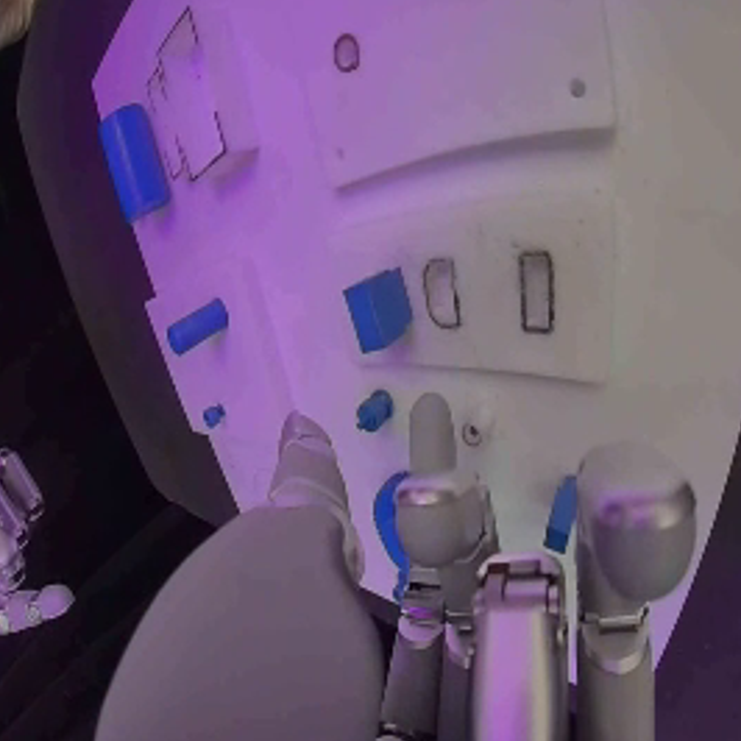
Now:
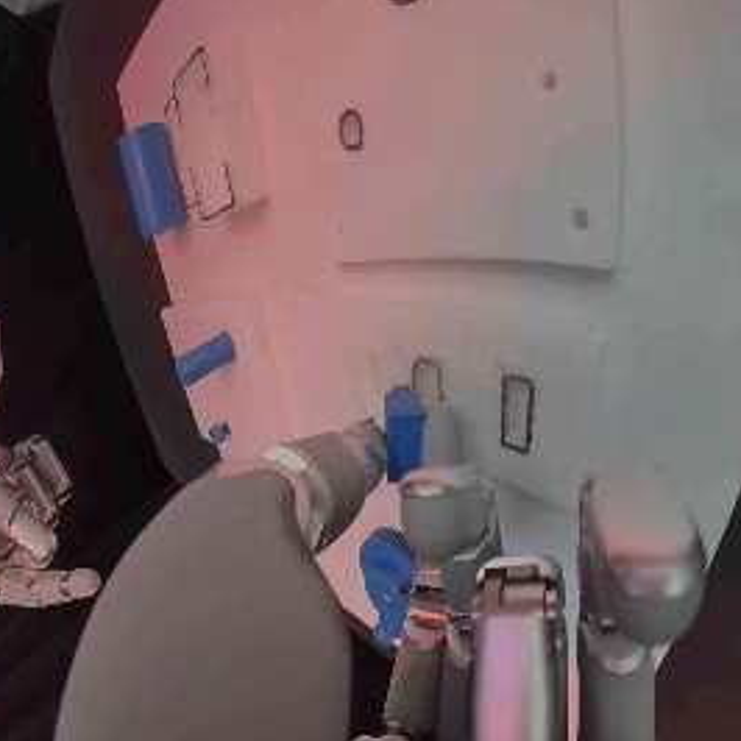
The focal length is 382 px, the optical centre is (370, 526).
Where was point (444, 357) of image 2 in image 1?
[456, 252]
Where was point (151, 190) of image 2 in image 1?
[134, 167]
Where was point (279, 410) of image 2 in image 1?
[277, 372]
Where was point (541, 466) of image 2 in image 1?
[567, 344]
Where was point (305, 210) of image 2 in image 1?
[298, 148]
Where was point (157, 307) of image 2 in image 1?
[140, 303]
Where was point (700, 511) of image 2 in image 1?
[727, 355]
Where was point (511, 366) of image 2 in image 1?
[527, 242]
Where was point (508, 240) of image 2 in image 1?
[512, 119]
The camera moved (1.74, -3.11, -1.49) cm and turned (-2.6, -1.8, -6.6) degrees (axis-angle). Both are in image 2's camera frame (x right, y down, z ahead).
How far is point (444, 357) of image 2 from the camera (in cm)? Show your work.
Match in image 1: (456, 252)
Lens distortion: too large to triangulate
Depth by eye ≈ 13.4 cm
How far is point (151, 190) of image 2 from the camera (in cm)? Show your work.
Match in image 1: (134, 167)
Lens distortion: too large to triangulate
Depth by eye ≈ 17.2 cm
